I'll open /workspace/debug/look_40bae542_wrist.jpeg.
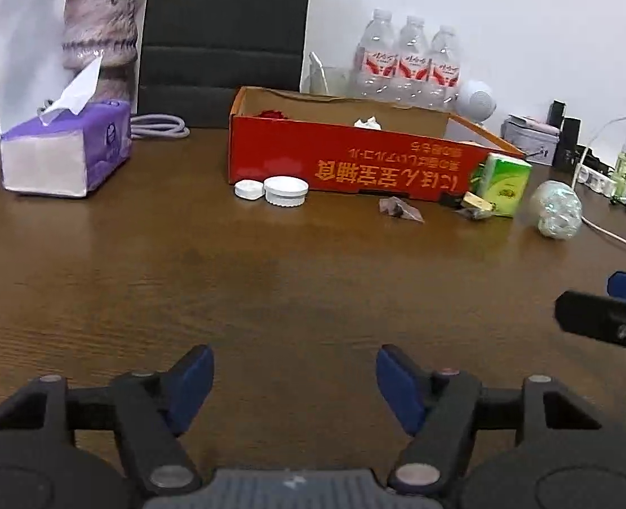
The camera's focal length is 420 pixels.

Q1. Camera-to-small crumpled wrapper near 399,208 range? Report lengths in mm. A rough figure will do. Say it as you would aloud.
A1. Three hundred eighty-six millimetres.

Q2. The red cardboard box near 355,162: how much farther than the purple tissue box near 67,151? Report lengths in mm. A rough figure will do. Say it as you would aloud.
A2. Eighty-seven millimetres.

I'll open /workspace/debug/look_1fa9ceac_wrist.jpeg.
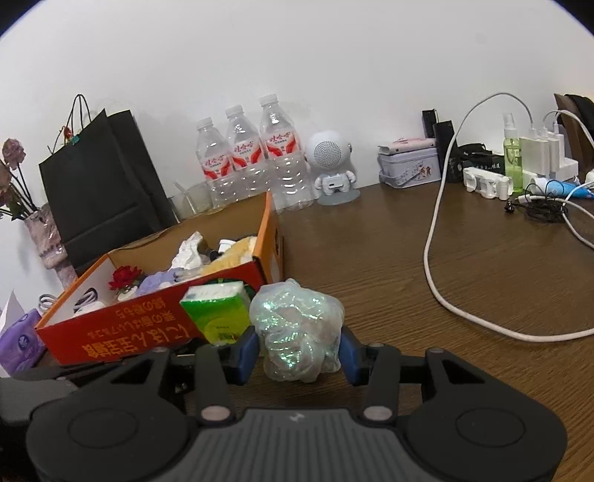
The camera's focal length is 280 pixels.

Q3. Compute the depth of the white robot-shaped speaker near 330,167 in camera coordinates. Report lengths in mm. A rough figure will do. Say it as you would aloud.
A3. Four hundred fifty-two millimetres.

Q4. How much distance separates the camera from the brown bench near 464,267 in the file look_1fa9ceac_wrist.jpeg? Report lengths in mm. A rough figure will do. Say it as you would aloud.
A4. Two hundred twenty-three millimetres.

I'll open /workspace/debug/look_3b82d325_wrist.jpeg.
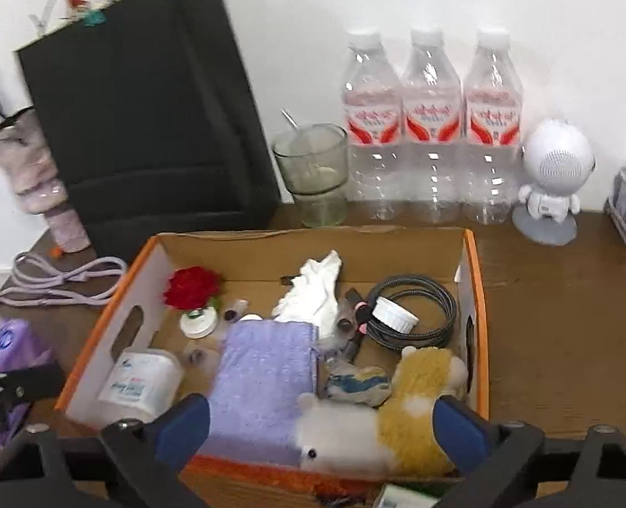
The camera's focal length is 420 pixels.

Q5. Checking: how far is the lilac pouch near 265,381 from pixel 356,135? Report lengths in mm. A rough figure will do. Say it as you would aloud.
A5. Two hundred sixty millimetres.

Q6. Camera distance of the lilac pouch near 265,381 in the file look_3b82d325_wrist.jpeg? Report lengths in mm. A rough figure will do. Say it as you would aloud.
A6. Three hundred thirty millimetres.

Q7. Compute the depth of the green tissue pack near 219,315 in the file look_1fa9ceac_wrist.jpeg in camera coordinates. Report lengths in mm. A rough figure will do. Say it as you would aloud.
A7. One hundred eighty millimetres.

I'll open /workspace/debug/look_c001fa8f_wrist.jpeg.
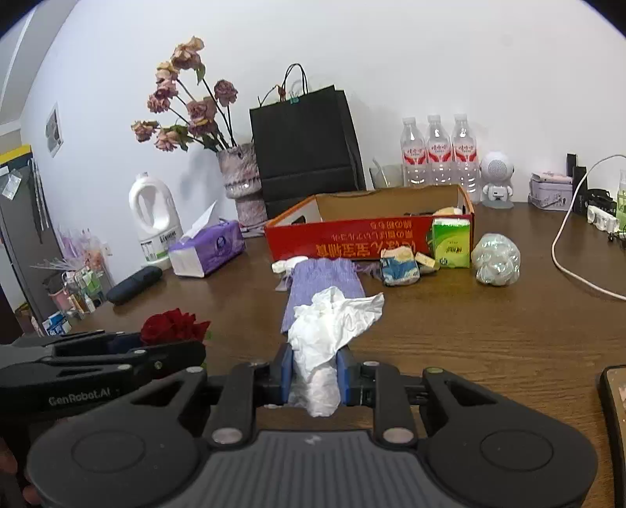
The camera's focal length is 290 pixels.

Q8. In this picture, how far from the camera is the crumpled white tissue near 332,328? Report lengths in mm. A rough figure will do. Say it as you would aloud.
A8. One hundred thirty-five millimetres.

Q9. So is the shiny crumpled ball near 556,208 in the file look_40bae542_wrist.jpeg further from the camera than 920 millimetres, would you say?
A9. No.

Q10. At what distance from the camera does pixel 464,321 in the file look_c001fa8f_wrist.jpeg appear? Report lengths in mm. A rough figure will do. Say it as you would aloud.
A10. Two hundred sixty-two millimetres.

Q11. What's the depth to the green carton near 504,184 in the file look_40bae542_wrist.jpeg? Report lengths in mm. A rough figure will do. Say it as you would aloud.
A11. Four hundred nine millimetres.

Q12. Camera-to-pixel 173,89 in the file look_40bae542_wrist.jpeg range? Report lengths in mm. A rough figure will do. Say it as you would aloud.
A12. Five hundred seventy-six millimetres.

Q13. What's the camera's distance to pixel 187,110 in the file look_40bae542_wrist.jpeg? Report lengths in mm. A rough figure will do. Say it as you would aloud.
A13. Five hundred ninety-three millimetres.

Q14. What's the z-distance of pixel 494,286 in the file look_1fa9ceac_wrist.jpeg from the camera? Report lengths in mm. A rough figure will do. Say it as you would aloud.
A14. One hundred ninety millimetres.

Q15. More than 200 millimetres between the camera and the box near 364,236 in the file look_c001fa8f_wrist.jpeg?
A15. Yes.

